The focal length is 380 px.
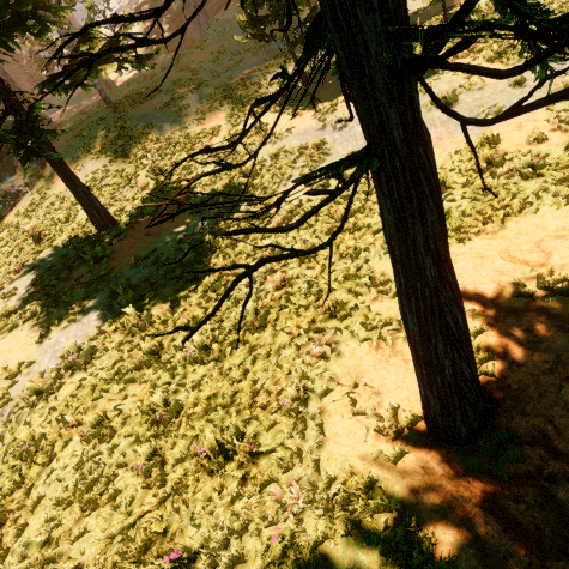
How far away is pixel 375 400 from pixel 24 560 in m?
4.97

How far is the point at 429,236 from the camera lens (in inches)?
116

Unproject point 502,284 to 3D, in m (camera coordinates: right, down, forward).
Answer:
(3.79, -0.01, 6.32)

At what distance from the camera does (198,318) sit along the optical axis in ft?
29.1

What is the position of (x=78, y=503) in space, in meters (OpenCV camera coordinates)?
(-2.78, 2.96, 5.94)

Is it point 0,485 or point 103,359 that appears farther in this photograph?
point 103,359

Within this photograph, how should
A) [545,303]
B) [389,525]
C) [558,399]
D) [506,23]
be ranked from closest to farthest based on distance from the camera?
[506,23] < [389,525] < [558,399] < [545,303]

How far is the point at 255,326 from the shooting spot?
770cm

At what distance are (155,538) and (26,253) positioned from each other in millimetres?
13536

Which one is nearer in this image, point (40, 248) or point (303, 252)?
point (303, 252)

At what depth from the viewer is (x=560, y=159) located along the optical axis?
781cm

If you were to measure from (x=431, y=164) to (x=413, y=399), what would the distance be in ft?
12.7

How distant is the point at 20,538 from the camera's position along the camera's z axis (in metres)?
5.85

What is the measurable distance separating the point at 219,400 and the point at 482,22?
20.1 ft

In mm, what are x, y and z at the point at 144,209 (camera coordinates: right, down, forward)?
(-4936, -2776, 14076)

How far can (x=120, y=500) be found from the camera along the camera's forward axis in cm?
582

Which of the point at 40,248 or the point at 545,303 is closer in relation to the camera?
the point at 545,303

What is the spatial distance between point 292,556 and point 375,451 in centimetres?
148

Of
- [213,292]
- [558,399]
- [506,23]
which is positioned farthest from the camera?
[213,292]

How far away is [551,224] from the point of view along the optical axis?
264 inches

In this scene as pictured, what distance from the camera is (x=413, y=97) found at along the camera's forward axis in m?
2.33

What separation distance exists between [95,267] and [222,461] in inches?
340

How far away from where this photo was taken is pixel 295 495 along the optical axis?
4889 mm
